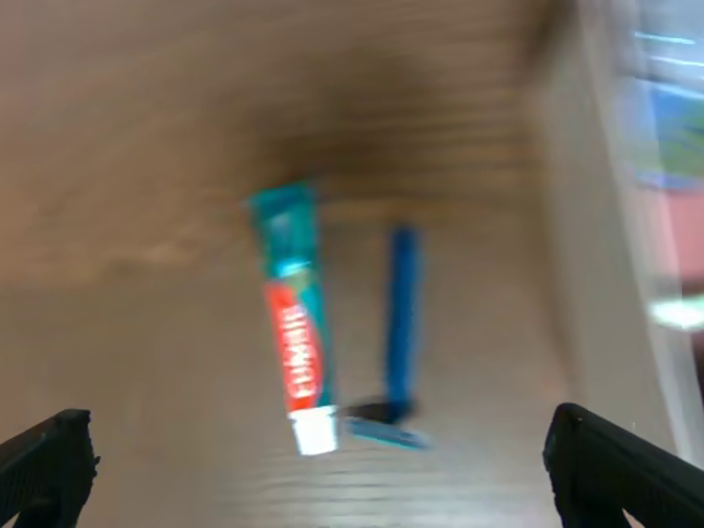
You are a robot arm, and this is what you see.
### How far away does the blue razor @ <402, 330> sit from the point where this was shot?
It's 26.1 centimeters away.

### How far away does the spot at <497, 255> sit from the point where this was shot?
It's 26.4 centimeters away.

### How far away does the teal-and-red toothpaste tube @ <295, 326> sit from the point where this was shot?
It's 24.5 centimeters away.

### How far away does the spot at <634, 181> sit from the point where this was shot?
It's 26.5 centimeters away.

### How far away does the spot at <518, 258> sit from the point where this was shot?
It's 26.3 centimeters away.

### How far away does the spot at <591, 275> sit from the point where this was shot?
It's 26.0 centimeters away.

